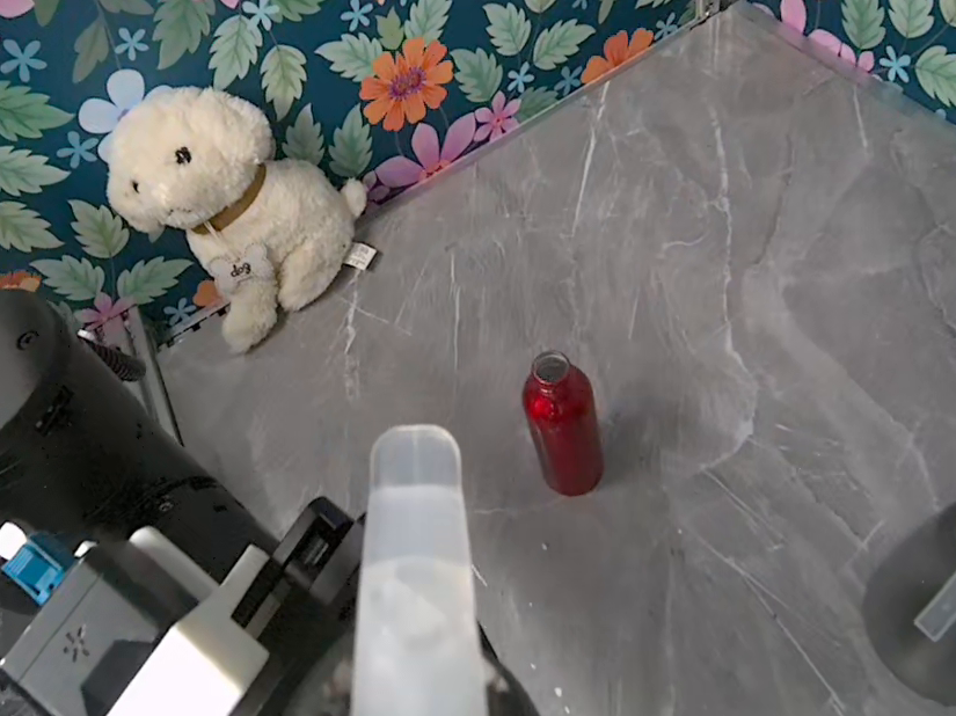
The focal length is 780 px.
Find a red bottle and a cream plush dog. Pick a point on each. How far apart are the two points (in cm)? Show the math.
Red bottle: at (556, 394), depth ≈ 50.0 cm
Cream plush dog: at (201, 177), depth ≈ 65.4 cm
Difference across the image ≈ 30.6 cm
Depth difference = 65.4 − 50.0 = 15.4 cm
Total distance = √(difference across the image² + depth difference²) = √(30.6² + 15.4²) = 34.3 cm
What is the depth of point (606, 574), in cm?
53.8
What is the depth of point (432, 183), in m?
0.812
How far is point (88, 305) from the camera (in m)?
0.786
